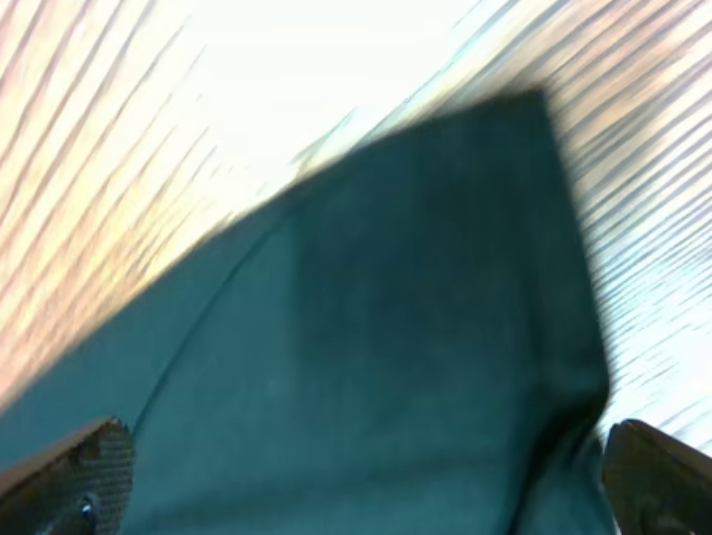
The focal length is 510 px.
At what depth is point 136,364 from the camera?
0.714 ft

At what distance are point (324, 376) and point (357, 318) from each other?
30mm

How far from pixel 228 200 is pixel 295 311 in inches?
1.90

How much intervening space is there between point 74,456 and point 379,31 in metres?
0.14

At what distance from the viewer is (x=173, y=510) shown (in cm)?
24.5

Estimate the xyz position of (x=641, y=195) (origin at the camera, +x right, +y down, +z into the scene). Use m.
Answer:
(0.091, -0.023, 0.159)

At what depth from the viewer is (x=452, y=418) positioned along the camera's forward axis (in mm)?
200

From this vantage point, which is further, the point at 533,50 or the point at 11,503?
the point at 533,50

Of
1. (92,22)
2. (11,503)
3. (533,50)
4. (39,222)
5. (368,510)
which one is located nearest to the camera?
(11,503)

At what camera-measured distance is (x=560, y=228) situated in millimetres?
167

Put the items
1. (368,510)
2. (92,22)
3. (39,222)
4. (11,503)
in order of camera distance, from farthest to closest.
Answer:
1. (368,510)
2. (39,222)
3. (92,22)
4. (11,503)

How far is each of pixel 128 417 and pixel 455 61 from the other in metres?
0.20

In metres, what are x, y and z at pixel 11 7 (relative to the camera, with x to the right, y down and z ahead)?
(-0.118, -0.089, 0.173)

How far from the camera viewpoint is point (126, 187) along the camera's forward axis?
7.48 inches

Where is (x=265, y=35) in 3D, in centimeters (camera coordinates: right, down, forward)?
(-2.9, -7.5, 16.2)

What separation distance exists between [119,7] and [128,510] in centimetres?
22.4

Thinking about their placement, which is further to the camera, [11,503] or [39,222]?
[39,222]

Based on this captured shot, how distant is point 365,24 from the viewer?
0.511 feet

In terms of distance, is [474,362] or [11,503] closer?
[11,503]

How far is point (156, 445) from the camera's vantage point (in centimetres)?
23.2

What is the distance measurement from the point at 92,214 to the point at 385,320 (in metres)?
0.12

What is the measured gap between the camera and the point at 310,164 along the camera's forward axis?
0.17 meters

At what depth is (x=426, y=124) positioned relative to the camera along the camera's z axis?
0.533 feet
